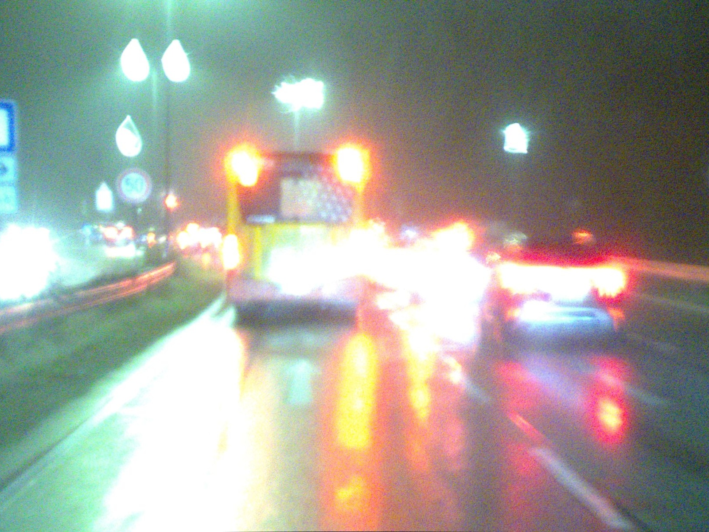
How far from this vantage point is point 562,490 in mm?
9647

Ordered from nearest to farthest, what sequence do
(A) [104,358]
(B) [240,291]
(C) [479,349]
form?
(A) [104,358] → (B) [240,291] → (C) [479,349]

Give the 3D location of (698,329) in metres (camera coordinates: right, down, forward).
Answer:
(4.69, 0.86, 20.74)

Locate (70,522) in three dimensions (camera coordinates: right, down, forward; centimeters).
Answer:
(-156, 140, 837)

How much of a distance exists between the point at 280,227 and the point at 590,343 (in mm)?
7908

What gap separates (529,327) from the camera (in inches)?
820

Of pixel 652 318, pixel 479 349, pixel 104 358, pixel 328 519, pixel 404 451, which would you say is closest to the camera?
pixel 328 519

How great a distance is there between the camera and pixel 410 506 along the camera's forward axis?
8846mm

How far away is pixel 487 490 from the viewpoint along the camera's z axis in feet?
31.1

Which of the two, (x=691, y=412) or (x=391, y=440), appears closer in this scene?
(x=391, y=440)

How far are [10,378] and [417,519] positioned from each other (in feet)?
24.4

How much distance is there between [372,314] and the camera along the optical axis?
29.7 metres

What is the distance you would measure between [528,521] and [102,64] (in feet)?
34.5

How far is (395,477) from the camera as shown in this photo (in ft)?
32.6

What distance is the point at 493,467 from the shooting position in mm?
10506

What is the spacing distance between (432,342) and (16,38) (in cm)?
1806

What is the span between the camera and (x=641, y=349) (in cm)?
2108

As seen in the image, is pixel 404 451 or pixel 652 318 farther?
pixel 652 318

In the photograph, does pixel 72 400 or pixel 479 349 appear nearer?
pixel 72 400

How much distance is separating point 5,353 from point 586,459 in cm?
672

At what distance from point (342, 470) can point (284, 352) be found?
16804 millimetres

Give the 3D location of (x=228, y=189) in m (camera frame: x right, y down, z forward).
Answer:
(-2.76, -1.66, 33.16)

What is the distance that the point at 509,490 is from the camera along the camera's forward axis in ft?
30.9
